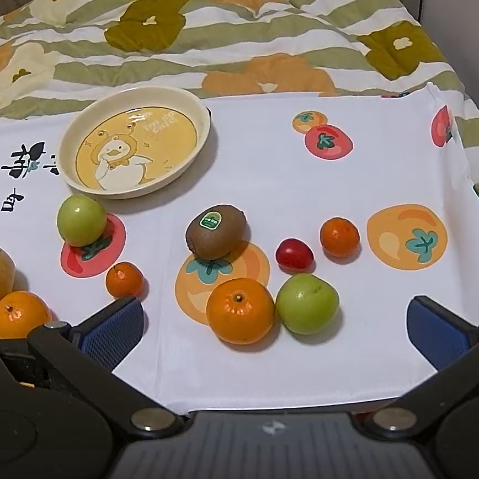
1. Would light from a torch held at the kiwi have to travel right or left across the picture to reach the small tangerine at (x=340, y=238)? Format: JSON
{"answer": "right"}
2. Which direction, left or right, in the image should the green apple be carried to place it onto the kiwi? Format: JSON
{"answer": "left"}
